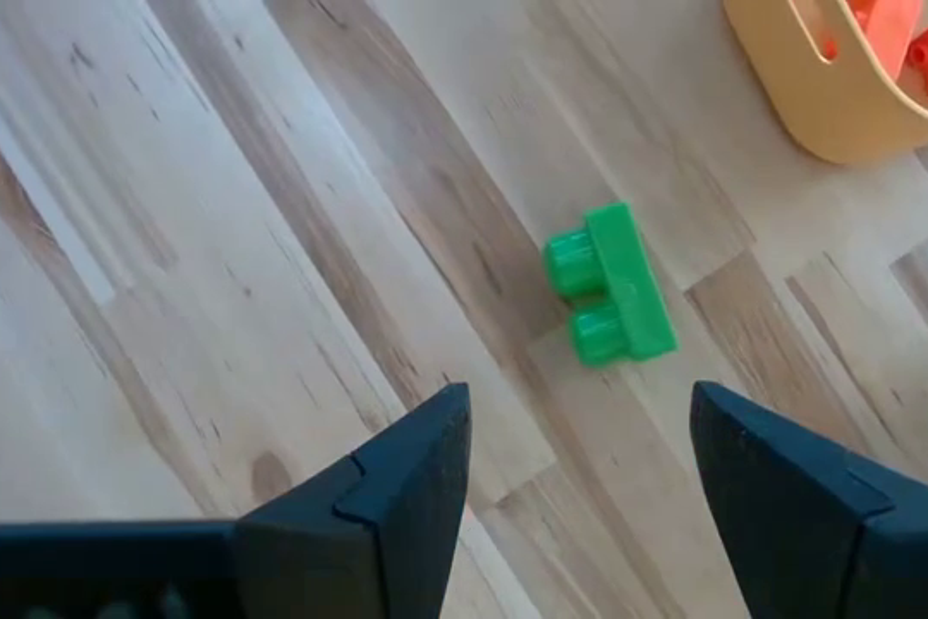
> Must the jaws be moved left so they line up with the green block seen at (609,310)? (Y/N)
N.
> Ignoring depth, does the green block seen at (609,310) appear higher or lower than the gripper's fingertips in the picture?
Higher.
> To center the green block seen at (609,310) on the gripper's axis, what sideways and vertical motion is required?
2.1 cm to the right and 2.5 cm down.
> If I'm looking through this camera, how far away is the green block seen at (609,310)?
23.0 cm.
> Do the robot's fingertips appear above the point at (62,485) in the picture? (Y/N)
Y.
